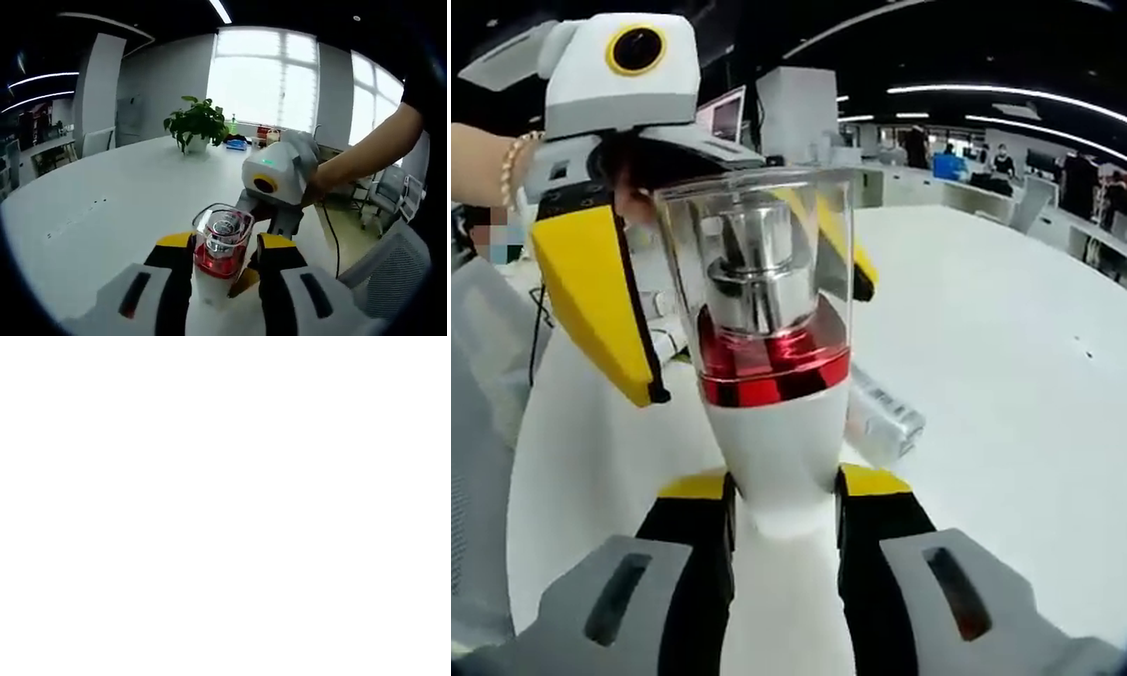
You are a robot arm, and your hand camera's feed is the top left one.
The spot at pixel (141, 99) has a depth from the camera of 248.3 centimetres.
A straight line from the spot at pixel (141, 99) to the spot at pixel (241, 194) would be 324.9 centimetres long.
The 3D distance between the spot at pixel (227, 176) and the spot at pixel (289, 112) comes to 192.3 centimetres.
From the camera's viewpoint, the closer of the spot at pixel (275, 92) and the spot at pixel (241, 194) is the spot at pixel (241, 194).
